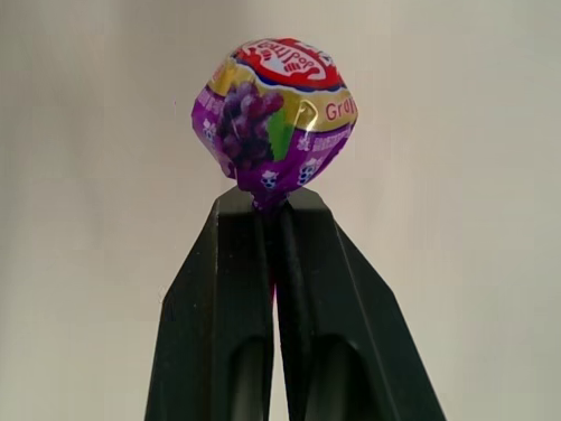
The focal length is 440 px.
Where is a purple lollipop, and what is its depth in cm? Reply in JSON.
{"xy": [273, 122], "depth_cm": 7.3}
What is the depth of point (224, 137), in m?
0.076
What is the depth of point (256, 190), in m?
0.077
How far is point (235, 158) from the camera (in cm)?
7.6
